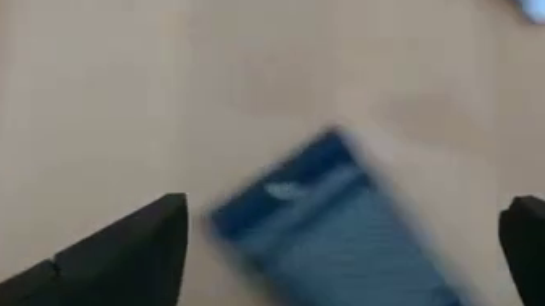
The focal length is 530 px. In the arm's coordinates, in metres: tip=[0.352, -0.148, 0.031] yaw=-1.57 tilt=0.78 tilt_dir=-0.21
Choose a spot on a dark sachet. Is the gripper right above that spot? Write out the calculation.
Dark sachet: pixel (338, 258)
Where the gripper would land: (307, 242)
Offset right in the picture: about 0.008 m
Offset up in the picture: about -0.004 m
Picture right, in the arm's axes = (cos(yaw), sin(yaw)) = (cos(-1.57), sin(-1.57)) = (0.001, -1.000)
Picture up, in the arm's axes = (-sin(yaw), cos(yaw)) = (1.000, 0.001)
Move = offset right * picture right + offset up * picture up = 0.008 * (0.001, -1.000) + (-0.004) * (1.000, 0.001) = (-0.004, -0.008) m
Goal = tip + move = (0.352, -0.148) + (-0.004, -0.008) = (0.348, -0.156) m
Distance to move = sqrt((-0.004)^2 + (-0.008)^2) = 0.009 m
Lined up (within 0.02 m)? 0.009 < 0.02, so yes
